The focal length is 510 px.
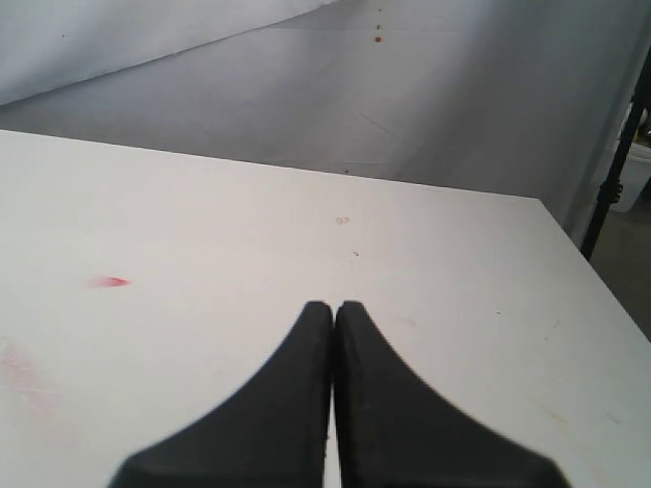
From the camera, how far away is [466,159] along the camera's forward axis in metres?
1.003

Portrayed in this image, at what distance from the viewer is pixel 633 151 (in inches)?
99.43

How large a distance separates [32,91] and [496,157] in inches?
34.44

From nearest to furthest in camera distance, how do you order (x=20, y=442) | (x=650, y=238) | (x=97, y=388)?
(x=20, y=442)
(x=97, y=388)
(x=650, y=238)

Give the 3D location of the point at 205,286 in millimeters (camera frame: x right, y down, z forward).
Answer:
(-106, 38, 456)

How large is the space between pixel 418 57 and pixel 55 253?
69.2 cm

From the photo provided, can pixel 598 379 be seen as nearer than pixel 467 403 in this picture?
No

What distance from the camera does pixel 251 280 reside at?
1.550 feet

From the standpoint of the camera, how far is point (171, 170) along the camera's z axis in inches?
25.27

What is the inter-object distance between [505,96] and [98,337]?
0.823 meters

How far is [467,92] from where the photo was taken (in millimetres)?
937

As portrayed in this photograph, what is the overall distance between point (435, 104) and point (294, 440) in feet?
3.123

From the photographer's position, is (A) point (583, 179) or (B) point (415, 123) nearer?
(B) point (415, 123)

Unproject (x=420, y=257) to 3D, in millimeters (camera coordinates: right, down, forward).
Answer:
(101, 14, 546)

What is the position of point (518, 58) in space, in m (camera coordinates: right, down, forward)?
(0.345, -0.331, 0.909)

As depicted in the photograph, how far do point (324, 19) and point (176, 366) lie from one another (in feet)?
2.289

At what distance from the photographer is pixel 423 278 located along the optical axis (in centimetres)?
51.2

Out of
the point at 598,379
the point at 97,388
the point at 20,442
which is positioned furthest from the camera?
the point at 598,379

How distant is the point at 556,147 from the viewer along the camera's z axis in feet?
3.253

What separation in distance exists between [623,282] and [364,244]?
5.906ft

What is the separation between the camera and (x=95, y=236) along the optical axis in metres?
0.496

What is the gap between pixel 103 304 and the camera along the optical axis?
0.418 metres

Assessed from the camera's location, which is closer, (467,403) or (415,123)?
(467,403)
